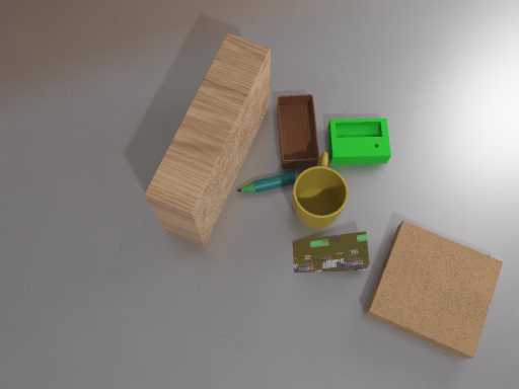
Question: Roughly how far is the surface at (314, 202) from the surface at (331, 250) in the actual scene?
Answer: Approx. 84 millimeters

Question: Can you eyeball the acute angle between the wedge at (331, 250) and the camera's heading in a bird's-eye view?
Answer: Approx. 88 deg

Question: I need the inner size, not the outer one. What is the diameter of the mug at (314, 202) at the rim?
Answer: Approx. 70 millimeters

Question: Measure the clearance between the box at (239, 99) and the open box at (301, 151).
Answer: Approx. 13 millimeters

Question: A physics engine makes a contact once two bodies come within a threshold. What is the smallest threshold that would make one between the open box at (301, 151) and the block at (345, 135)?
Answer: Approx. 20 millimeters

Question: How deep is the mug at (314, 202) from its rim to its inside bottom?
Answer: Approx. 68 millimeters

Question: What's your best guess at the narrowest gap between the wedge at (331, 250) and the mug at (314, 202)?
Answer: Approx. 15 millimeters

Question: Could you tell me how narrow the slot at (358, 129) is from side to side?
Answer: Approx. 26 millimeters

